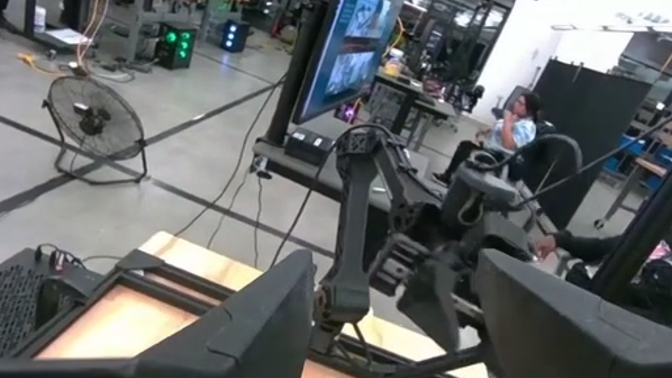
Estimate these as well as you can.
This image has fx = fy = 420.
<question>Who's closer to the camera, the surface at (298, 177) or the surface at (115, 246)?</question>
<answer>the surface at (298, 177)</answer>
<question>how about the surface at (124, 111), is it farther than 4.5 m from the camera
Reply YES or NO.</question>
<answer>NO</answer>
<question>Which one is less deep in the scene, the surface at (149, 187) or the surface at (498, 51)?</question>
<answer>the surface at (149, 187)</answer>
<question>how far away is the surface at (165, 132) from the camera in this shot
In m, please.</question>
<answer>about 3.56 m</answer>
